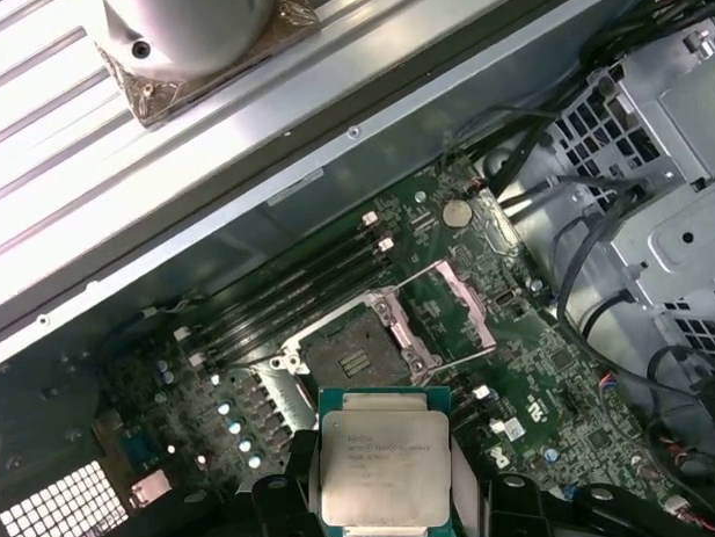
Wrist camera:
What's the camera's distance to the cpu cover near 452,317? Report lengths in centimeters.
The cpu cover near 452,317 sits about 31.7 cm away.

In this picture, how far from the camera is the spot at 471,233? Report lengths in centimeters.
The spot at 471,233 sits about 32.1 cm away.

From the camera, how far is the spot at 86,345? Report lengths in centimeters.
Looks like 25.8 cm.

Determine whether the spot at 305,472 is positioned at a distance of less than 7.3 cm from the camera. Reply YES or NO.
NO

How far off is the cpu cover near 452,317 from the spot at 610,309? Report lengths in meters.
That's roughly 0.117 m.

